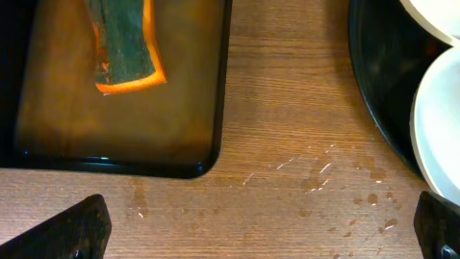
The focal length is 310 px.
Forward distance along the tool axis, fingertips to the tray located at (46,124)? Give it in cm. 16.2 cm
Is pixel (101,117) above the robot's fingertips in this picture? yes
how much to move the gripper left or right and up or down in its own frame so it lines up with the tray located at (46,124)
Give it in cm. left by 18.9 cm / down by 6.6 cm
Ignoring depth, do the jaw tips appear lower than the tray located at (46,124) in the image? yes
